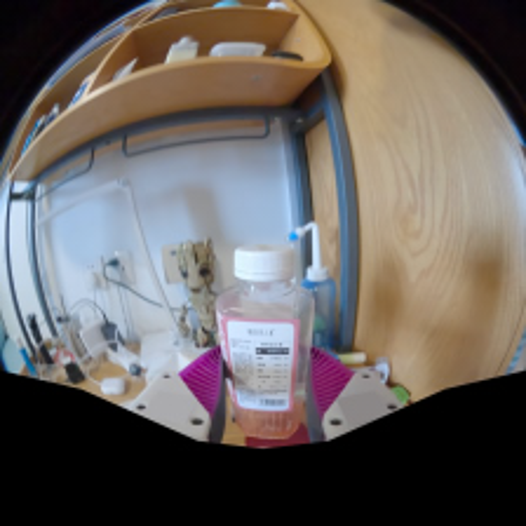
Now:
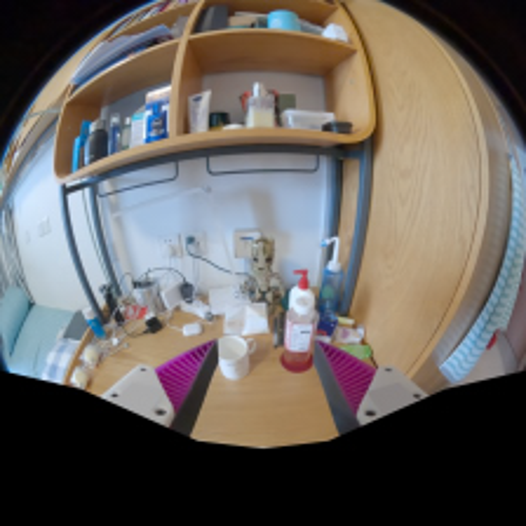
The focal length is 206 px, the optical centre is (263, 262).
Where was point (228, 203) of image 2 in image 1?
[158, 208]
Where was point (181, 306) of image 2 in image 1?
[108, 355]
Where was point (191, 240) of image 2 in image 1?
[114, 264]
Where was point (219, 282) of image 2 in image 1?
[156, 325]
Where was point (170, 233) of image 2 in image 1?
[93, 256]
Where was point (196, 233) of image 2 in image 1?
[119, 253]
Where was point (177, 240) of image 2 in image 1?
[100, 265]
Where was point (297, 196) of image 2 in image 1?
[249, 190]
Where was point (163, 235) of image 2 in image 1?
[86, 260]
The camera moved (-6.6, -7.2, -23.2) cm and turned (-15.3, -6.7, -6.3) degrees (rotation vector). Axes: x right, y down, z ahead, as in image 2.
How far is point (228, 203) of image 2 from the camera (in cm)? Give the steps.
Same point in image 1: (158, 208)
Lens distortion: too large to triangulate
Estimated depth ~ 62.6 cm
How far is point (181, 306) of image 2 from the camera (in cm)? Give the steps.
Same point in image 1: (108, 355)
Lens distortion: too large to triangulate
Estimated depth ~ 66.1 cm
